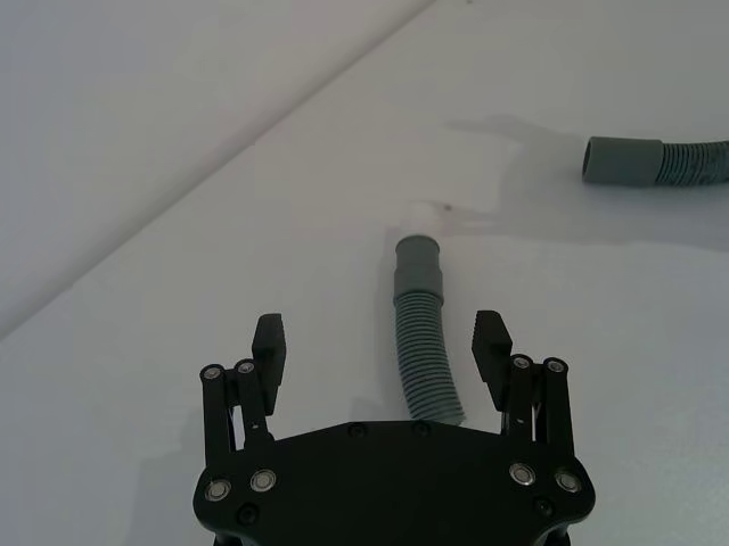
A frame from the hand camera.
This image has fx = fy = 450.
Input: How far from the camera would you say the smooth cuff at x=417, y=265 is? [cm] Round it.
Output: 24 centimetres.
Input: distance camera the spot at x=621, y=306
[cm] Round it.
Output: 25 centimetres.
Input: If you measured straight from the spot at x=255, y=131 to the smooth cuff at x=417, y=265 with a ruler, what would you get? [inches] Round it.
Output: 8 inches.
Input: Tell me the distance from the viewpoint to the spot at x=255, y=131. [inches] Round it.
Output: 15 inches.
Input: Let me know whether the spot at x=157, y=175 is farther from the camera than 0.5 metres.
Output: No.
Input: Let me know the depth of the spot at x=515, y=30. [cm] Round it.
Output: 46 centimetres.
